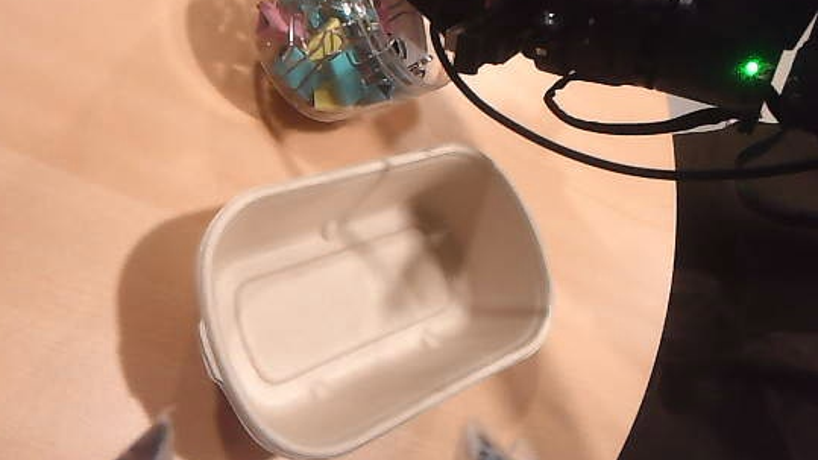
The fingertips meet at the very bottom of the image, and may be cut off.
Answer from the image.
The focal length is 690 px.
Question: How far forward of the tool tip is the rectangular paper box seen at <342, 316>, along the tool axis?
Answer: 20.4 centimeters

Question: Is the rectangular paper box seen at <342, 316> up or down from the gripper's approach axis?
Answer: down

